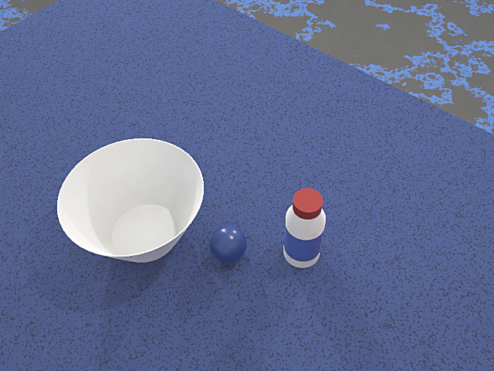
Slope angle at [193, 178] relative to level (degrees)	66 deg
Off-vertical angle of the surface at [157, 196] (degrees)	26 deg
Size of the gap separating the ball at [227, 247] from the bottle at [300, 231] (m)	0.043 m
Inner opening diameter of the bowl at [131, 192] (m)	0.155 m
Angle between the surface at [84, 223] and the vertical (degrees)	25 deg
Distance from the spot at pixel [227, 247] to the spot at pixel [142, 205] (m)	0.141 m
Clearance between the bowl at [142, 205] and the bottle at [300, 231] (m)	0.091 m
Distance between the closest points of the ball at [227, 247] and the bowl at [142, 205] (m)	0.030 m
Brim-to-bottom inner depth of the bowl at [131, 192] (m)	0.081 m
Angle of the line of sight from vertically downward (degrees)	37 deg
